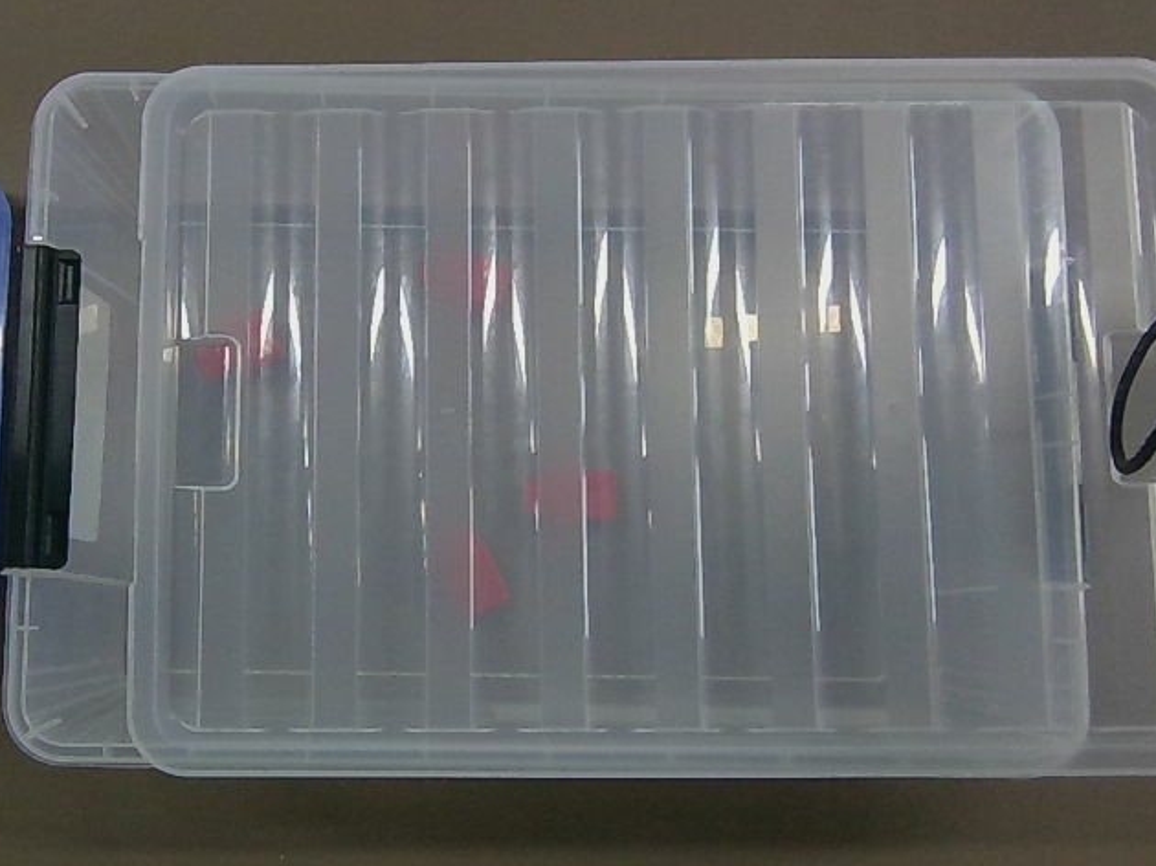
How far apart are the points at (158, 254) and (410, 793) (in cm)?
39.1
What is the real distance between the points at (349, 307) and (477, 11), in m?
0.321
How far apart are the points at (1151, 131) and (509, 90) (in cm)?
35.3
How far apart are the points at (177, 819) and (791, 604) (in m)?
0.426
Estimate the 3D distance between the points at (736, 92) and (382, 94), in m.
0.198
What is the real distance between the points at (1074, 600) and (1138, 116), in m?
0.271
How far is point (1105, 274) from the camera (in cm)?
68.7
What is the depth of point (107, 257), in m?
0.865
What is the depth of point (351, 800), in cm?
83.0
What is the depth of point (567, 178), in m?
0.698
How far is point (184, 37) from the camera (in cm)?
88.9
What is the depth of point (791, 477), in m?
0.677
